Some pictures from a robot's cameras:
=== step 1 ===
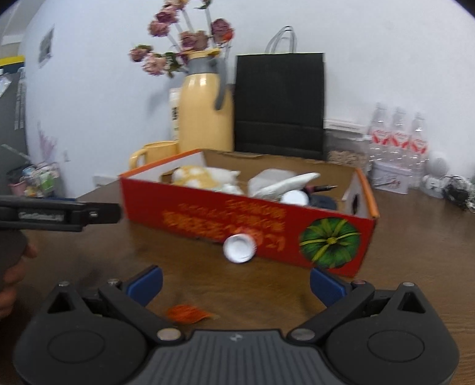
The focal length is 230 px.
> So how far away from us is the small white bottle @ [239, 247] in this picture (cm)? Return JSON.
{"result_cm": 23.3}
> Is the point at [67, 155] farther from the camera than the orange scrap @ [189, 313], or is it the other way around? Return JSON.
{"result": "point at [67, 155]"}
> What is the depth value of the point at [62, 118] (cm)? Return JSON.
{"result_cm": 119.6}
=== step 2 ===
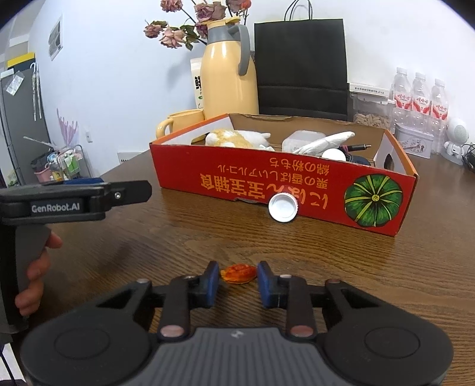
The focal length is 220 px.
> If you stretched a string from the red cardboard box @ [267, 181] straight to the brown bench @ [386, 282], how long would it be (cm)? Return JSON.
{"result_cm": 15.2}
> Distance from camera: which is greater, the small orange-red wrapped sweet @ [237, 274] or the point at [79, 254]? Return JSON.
{"result": "point at [79, 254]"}
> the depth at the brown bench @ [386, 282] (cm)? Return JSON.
{"result_cm": 14.7}
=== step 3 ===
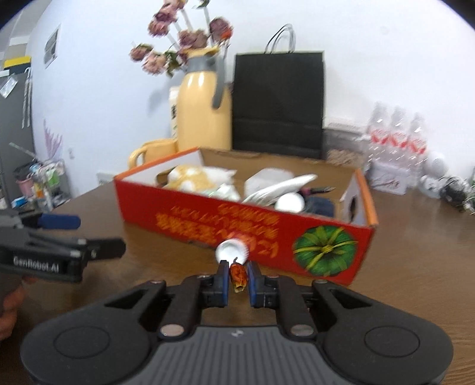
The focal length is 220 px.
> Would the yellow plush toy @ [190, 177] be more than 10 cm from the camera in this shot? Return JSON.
{"result": true}
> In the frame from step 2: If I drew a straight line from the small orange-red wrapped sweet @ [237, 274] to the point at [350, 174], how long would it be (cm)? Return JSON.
{"result_cm": 13.1}
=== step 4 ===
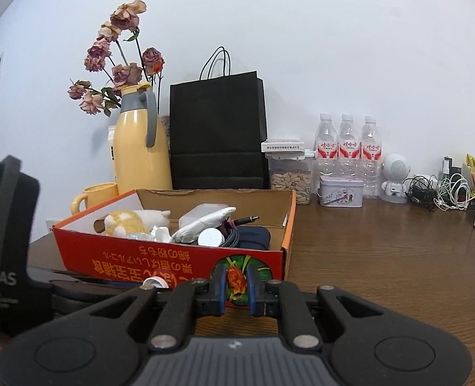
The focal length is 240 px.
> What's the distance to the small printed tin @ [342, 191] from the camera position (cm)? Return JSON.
{"result_cm": 52.6}
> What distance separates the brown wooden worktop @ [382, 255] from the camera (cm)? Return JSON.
{"result_cm": 30.2}
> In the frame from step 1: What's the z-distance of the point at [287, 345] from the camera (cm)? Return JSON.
{"result_cm": 4.7}
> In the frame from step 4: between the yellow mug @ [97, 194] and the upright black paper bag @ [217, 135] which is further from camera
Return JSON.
{"result": "upright black paper bag"}
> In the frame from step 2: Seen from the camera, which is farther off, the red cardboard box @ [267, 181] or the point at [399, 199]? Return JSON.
{"result": "red cardboard box @ [267, 181]"}
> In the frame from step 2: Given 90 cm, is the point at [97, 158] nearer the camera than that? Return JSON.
{"result": false}
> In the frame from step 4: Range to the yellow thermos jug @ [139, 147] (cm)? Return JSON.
{"result_cm": 50.4}
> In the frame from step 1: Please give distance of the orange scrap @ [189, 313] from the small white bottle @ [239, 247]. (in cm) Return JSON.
{"result_cm": 9.3}
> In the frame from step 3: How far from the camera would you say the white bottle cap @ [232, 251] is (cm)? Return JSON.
{"result_cm": 22.3}
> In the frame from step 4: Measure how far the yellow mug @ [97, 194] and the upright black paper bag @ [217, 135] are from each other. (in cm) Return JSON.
{"result_cm": 33.0}
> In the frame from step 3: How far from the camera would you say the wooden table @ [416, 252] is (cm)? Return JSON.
{"result_cm": 23.8}
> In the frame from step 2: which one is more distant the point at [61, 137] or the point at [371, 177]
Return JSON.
{"result": "point at [61, 137]"}
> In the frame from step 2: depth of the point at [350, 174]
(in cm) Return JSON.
{"result_cm": 17.8}
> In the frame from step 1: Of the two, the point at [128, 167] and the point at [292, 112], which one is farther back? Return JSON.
{"result": "point at [128, 167]"}
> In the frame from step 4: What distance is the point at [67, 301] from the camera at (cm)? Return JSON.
{"result_cm": 10.6}
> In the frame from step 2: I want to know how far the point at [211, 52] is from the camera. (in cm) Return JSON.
{"result_cm": 41.0}
